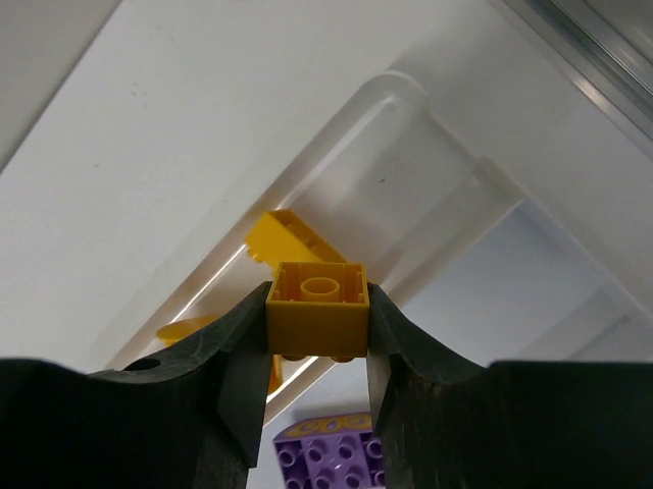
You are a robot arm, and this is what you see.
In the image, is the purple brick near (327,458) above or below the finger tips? below
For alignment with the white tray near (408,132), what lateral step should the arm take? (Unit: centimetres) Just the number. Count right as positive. 4.1
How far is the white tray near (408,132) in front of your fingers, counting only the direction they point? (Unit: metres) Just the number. 0.087
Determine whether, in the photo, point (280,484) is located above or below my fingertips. below
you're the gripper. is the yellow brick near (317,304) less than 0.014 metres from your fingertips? no
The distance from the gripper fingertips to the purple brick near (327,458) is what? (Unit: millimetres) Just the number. 107
